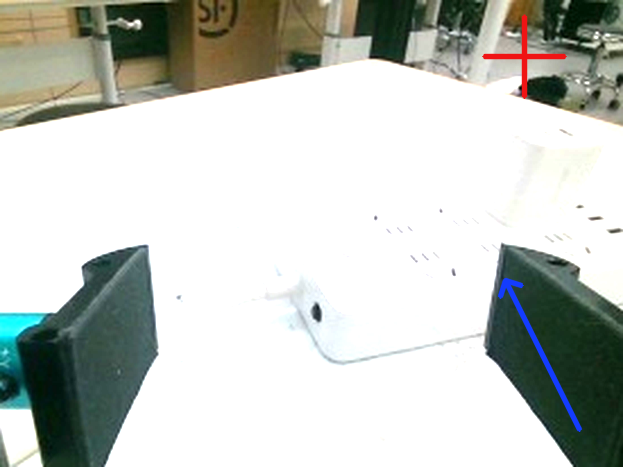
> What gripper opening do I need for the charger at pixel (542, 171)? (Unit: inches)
2 inches.
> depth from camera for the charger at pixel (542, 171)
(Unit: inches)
10 inches.
